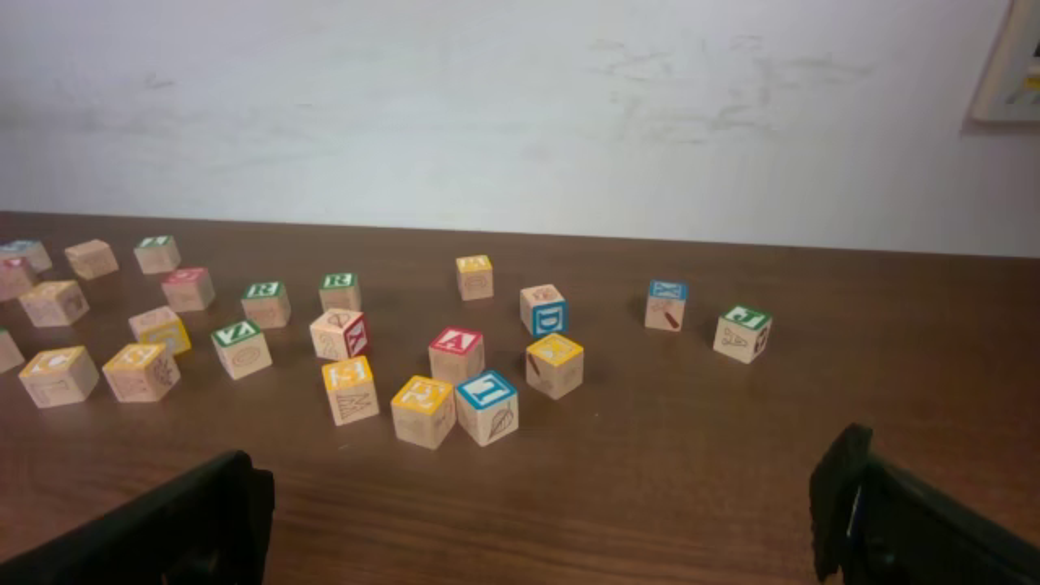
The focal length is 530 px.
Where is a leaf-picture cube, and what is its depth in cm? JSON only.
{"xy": [485, 395], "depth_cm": 33.5}
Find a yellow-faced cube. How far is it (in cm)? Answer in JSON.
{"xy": [59, 374], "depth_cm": 37.2}
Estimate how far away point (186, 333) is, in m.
0.44
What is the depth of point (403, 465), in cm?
32.6
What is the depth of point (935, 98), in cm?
51.3
